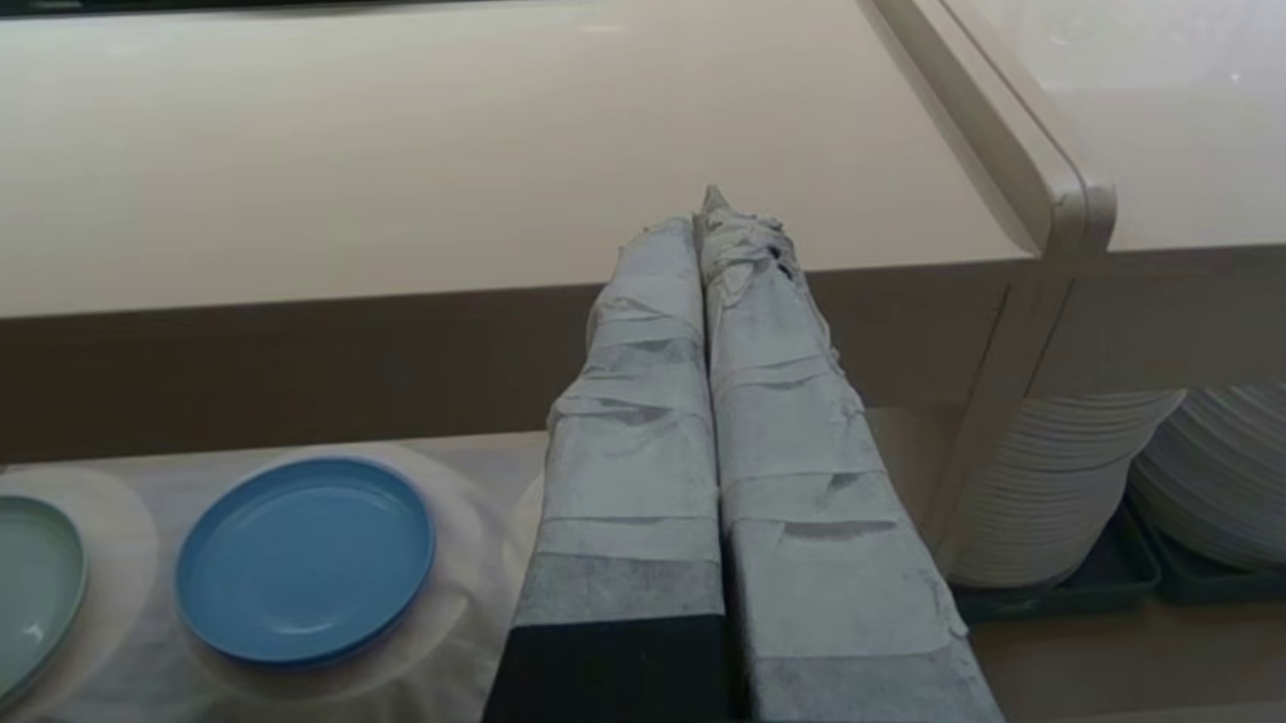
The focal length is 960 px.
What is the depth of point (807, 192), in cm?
42.9
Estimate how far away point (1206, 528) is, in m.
0.799
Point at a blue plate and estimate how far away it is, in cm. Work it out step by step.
Position in the image: (308, 552)
Endpoints: (179, 561), (432, 561)
Size in pixels = 432 − 179 = 253 px
Actual size ≈ 19.2 cm
Depth = focal length × actual size / size in pixels = 960 × 19.2 / 253 = 72.9 cm
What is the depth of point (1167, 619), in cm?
79.1
